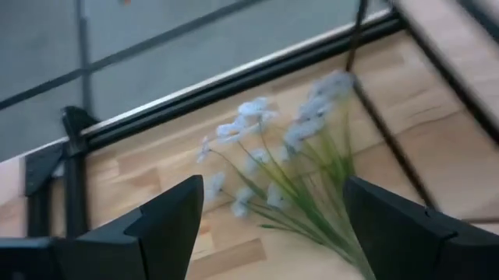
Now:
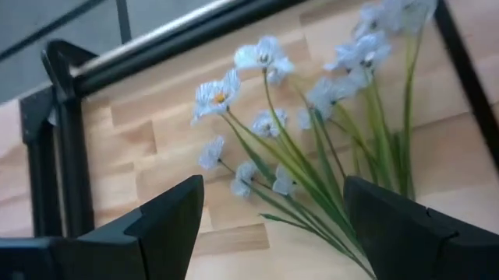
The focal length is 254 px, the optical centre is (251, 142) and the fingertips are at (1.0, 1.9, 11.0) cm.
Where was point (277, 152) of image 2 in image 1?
[270, 172]
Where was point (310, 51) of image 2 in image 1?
[280, 110]
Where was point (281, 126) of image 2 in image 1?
[270, 155]
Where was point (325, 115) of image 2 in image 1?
[297, 149]
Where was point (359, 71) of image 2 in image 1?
[315, 119]
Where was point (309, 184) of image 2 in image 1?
[296, 197]
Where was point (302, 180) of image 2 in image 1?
[290, 194]
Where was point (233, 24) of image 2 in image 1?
[225, 93]
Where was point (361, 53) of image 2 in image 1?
[315, 108]
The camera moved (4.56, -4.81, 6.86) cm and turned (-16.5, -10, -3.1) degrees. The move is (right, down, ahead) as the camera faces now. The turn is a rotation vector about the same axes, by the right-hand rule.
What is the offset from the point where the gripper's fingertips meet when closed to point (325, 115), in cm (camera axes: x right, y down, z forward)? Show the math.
Match in image 1: (297, 149)
Lens distortion: small
Corrected for the turn = (297, 149) rotated by (16.5, 10, 3.1) degrees = (349, 77)
Parallax in y = 77 - 115 = -38 px
Pixels from centre = 77 - 142 = -65 px
Depth = (focal length * move down - pixels from centre * move ahead) / parallax = (254 * (-4.81) - (-65) * 6.86) / (-38) = (-1221.74 - (-445.9)) / (-38) = -775.84 / (-38) = 20.4 cm
Right of the camera = (x - centre x) * depth / focal length = (325 - 251) * 20.4 / 254 = 5.9 cm
Down from the camera = (y - centre y) * depth / focal length = (115 - 142) * 20.4 / 254 = -2.2 cm
Offset = (right, down, depth) - fingertips = (5.9, -2.2, 20.4) - (1.0, 1.9, 11.0) = (4.9, -4.1, 9.4) cm
Between the fingers? no
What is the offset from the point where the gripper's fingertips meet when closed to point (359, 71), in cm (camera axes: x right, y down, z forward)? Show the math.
Match in image 1: (315, 119)
Lens distortion: small
Corrected for the turn = (315, 119) rotated by (16.5, 10, 3.1) degrees = (375, 42)
Parallax in y = 42 - 71 = -29 px
Pixels from centre = 42 - 142 = -100 px
Depth = (focal length * move down - pixels from centre * move ahead) / parallax = (254 * (-4.81) - (-100) * 6.86) / (-29) = (-1221.74 - (-686)) / (-29) = -535.74 / (-29) = 18.5 cm
Right of the camera = (x - centre x) * depth / focal length = (359 - 251) * 18.5 / 254 = 7.9 cm
Down from the camera = (y - centre y) * depth / focal length = (71 - 142) * 18.5 / 254 = -5.2 cm
Offset = (right, down, depth) - fingertips = (7.9, -5.2, 18.5) - (1.0, 1.9, 11.0) = (6.9, -7.1, 7.5) cm
Between the fingers? no
